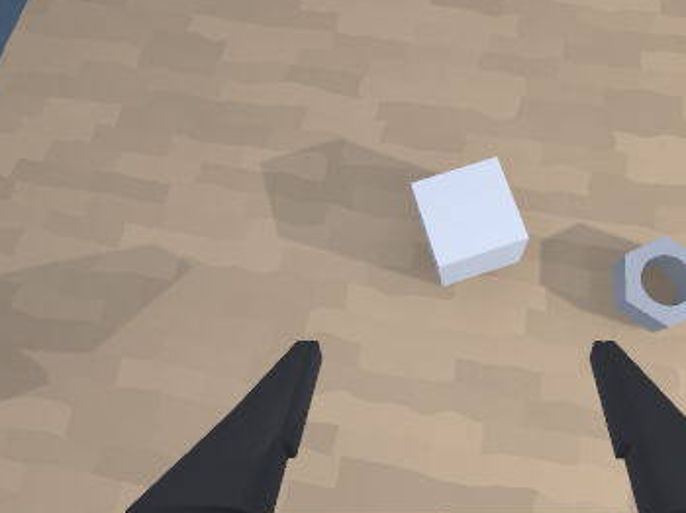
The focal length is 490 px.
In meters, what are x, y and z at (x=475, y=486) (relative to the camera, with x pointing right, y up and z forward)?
(0.052, -0.089, 0.181)

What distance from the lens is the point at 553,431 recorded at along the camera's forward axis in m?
0.18

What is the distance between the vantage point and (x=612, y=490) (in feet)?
0.55

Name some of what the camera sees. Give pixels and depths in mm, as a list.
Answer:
- block (471, 220): 174 mm
- nut (683, 279): 172 mm

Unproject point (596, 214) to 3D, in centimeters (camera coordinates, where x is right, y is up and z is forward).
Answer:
(11.2, 1.8, 19.6)

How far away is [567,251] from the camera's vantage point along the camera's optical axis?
0.20 metres

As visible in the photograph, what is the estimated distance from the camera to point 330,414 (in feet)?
0.66

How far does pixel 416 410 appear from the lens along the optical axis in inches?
7.63

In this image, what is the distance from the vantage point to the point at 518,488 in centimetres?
17.6

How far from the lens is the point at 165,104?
262 millimetres

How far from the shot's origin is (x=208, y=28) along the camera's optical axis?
269 millimetres
